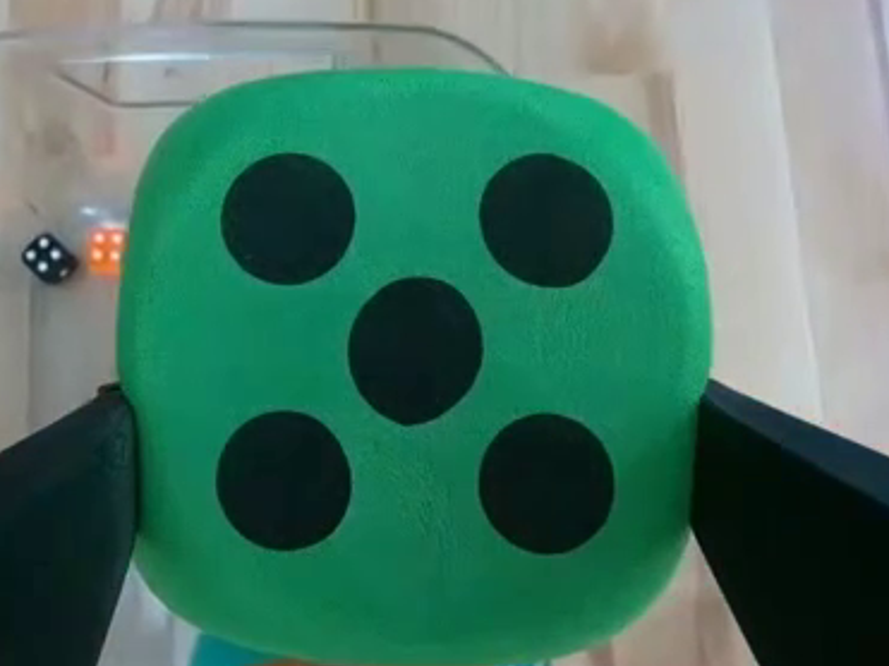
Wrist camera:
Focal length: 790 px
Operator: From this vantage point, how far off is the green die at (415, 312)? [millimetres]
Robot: 98
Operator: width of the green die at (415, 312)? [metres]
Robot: 0.074
